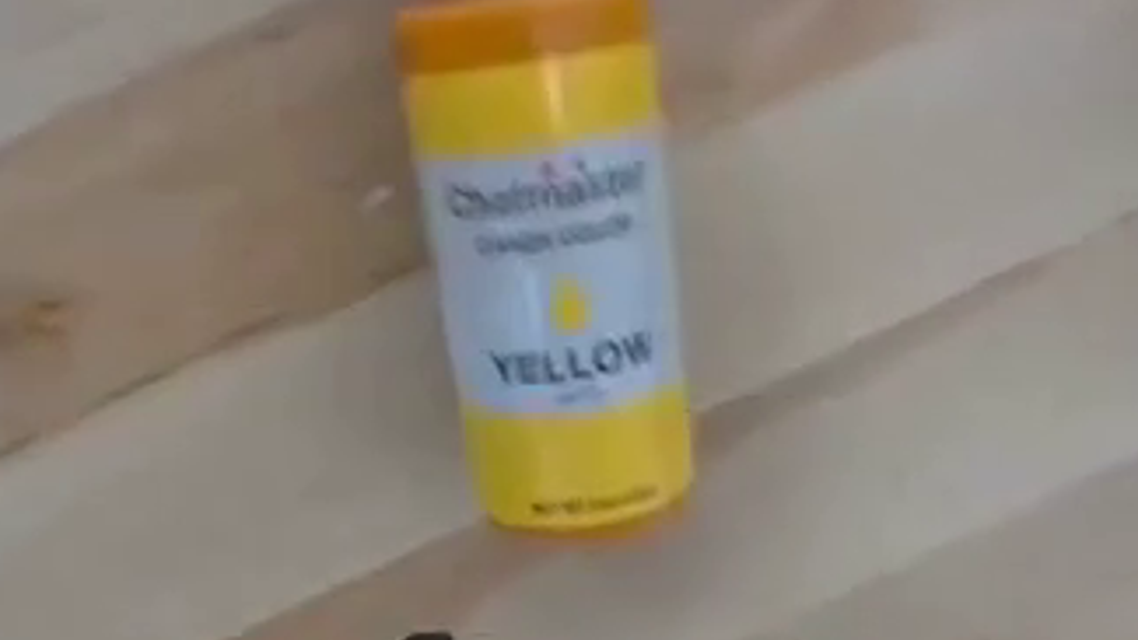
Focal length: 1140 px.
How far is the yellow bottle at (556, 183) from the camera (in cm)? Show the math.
Physical span ≈ 3.2 cm
Edges: (425, 199), (668, 171)
Span in pixels = sqrt((668 - 425)^2 + (199 - 171)^2) = 245 px
Distance = focal length * physical span / span in pixels = 1140 * 3.2 / 245 = 14.9 cm
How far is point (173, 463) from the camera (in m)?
0.18
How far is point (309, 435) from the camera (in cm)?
18.6
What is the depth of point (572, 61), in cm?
13.8
